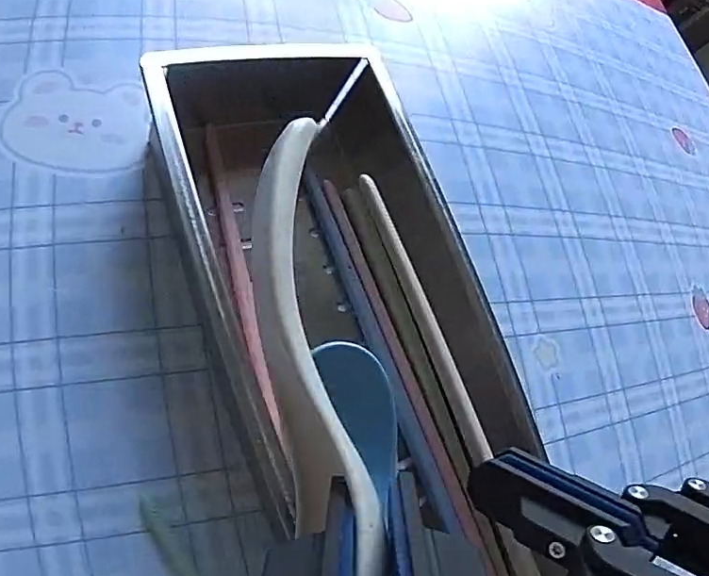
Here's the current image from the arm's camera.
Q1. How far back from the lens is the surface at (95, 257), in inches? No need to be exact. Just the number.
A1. 7

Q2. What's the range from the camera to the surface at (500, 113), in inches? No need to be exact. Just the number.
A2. 12

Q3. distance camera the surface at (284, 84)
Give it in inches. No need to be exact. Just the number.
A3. 9

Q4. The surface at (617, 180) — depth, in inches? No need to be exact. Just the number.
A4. 13

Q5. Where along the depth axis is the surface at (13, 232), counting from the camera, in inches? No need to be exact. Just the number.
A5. 7

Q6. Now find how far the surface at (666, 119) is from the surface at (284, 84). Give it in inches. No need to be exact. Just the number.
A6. 13

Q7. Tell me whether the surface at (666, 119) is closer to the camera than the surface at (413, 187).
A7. no

